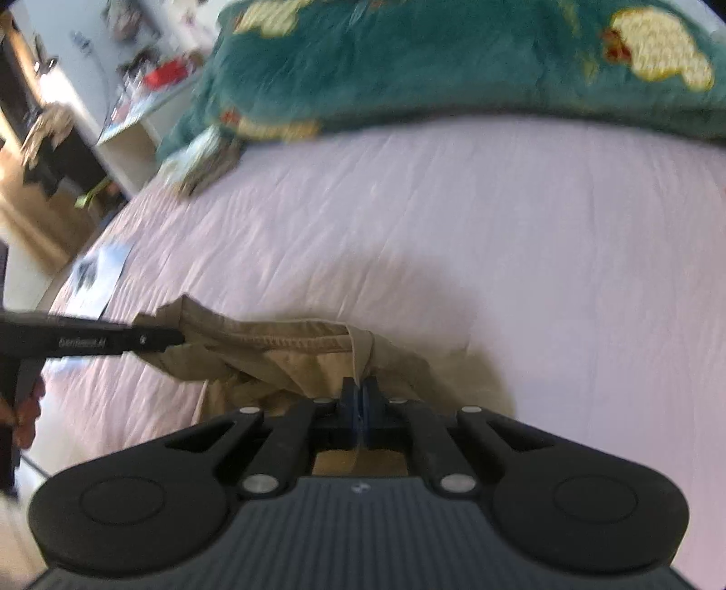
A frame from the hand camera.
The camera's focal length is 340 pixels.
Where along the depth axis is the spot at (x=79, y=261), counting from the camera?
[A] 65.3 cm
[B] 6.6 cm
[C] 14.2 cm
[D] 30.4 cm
[A] 65.3 cm
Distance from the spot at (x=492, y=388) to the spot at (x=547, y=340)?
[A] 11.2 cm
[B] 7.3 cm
[B] 7.3 cm
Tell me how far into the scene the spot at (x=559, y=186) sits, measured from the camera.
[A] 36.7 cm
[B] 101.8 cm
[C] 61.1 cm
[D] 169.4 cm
[A] 36.7 cm
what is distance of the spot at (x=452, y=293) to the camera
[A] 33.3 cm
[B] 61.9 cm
[A] 33.3 cm
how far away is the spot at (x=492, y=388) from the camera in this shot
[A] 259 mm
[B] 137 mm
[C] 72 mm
[A] 259 mm
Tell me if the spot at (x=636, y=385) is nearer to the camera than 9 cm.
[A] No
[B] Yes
[A] No
